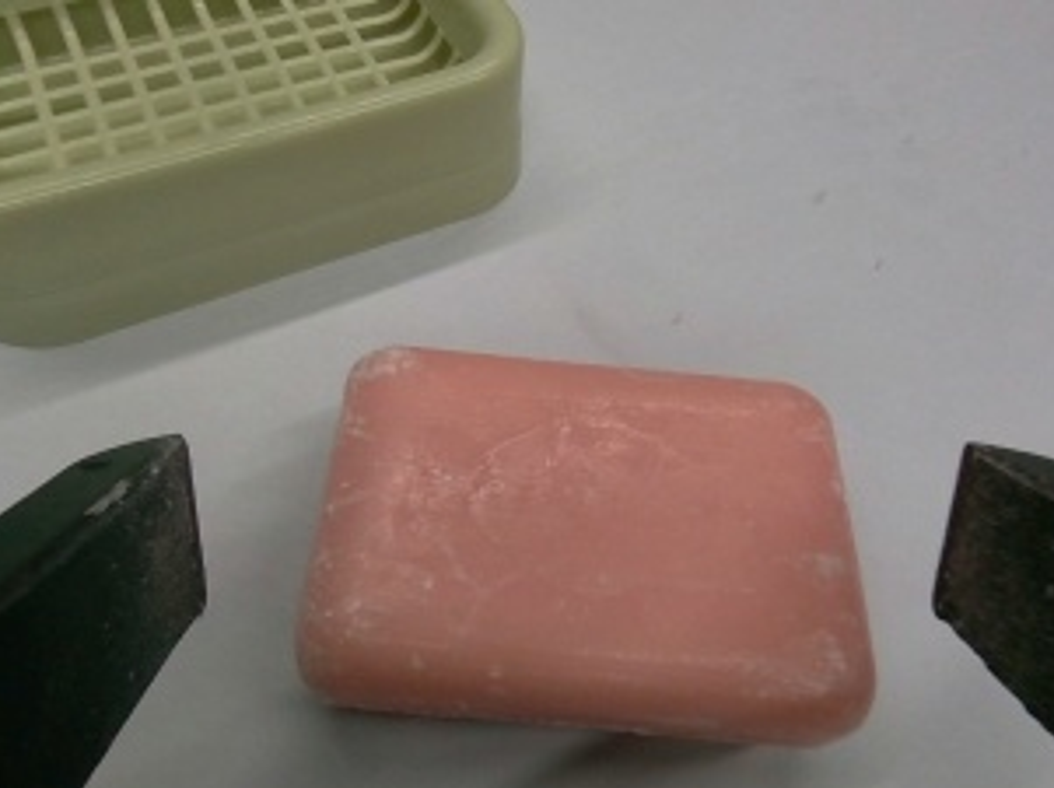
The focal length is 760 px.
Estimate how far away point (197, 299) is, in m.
0.153
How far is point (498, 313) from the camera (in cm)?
15.8
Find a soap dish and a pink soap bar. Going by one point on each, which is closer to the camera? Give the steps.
Soap dish: at (187, 110), depth ≈ 16.4 cm
Pink soap bar: at (586, 558), depth ≈ 10.1 cm
Compare the depths: 10.1 < 16.4
Closer: pink soap bar
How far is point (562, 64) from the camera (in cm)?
20.2
